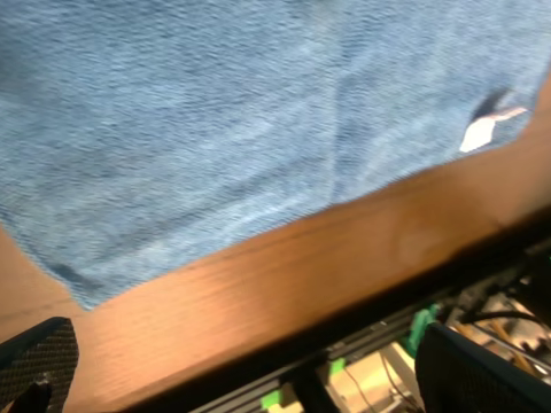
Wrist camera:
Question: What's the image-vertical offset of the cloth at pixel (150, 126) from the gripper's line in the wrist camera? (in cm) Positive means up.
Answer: 3.7

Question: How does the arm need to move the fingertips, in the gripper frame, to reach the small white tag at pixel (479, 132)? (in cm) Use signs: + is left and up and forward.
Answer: (-15.0, 1.1, 16.1)

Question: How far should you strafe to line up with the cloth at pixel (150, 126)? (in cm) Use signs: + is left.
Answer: 3.5

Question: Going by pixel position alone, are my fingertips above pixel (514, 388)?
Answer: yes

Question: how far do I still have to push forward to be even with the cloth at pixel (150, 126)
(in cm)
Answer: 7.1

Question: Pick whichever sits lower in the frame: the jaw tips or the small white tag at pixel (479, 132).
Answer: the jaw tips

